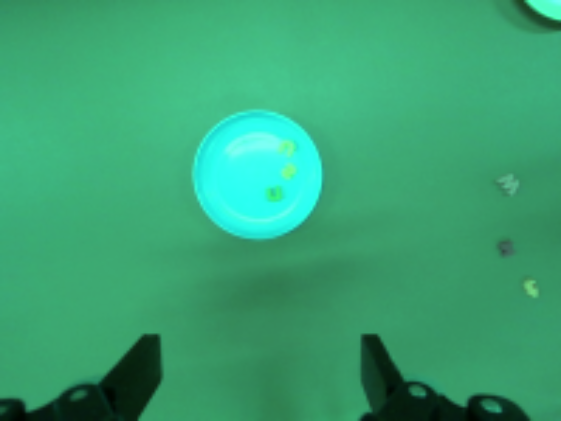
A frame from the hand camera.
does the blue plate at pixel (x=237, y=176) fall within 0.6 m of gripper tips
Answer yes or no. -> yes
